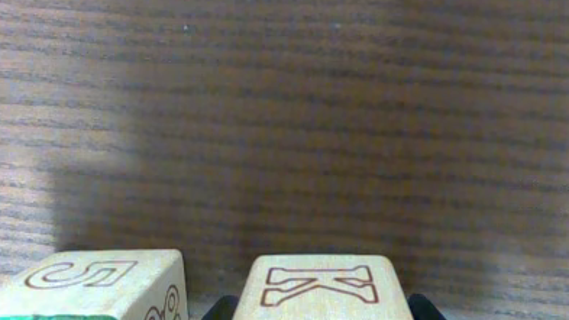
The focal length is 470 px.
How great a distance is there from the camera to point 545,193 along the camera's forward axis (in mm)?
94

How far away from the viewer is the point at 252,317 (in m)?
0.072

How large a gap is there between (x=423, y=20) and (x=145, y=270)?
74 mm

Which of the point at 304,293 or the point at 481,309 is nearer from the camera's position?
the point at 304,293

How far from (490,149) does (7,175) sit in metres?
0.104

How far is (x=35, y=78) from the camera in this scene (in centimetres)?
10.3

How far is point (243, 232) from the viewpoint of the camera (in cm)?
10.3

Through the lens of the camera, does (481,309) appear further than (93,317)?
Yes

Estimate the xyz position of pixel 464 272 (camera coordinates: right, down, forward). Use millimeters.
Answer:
(39, 24, 99)

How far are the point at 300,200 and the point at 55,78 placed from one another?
58 millimetres

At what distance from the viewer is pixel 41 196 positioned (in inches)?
4.22

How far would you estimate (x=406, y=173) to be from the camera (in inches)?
3.82

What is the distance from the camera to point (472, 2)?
0.090 meters

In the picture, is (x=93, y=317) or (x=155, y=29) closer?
(x=93, y=317)

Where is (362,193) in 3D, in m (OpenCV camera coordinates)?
(0.017, 0.007, 0.099)

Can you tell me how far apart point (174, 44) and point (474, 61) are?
0.061 metres

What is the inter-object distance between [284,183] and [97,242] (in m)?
0.044

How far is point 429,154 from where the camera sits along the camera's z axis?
0.096m

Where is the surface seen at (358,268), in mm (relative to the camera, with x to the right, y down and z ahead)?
(14, 21, 90)

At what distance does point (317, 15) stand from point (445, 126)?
0.113ft

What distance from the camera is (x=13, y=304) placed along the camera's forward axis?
0.266 feet
